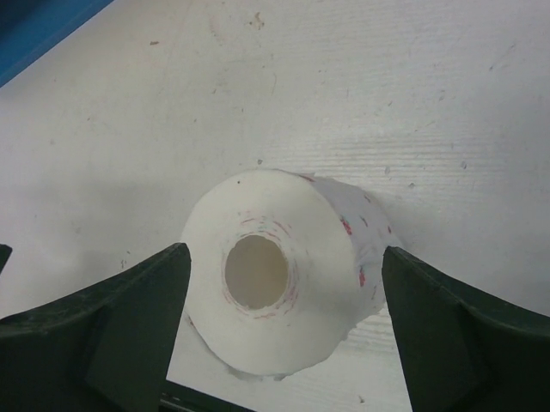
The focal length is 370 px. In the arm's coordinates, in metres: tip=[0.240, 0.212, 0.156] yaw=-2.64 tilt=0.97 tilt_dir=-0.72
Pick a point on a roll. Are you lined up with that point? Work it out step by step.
Roll: at (289, 235)
Where the gripper would land if it went straight down: (321, 243)
Error right in the picture ≈ -0.017 m
Error up in the picture ≈ 0.004 m
Picture right, in the arm's axes = (cos(yaw), sin(yaw)) = (cos(-2.64), sin(-2.64)) = (-0.877, -0.481)
Picture up, in the arm's axes = (-sin(yaw), cos(yaw)) = (0.481, -0.877)
Move = error right × picture right + error up × picture up = -0.017 × (-0.877, -0.481) + 0.004 × (0.481, -0.877) = (0.017, 0.005) m
Target = tip + move = (0.240, 0.212) + (0.017, 0.005) = (0.257, 0.217) m
Distance to move = √(0.017² + 0.005²) = 0.018 m
Lined up (within 0.02 m)? 0.018 < 0.02, so yes
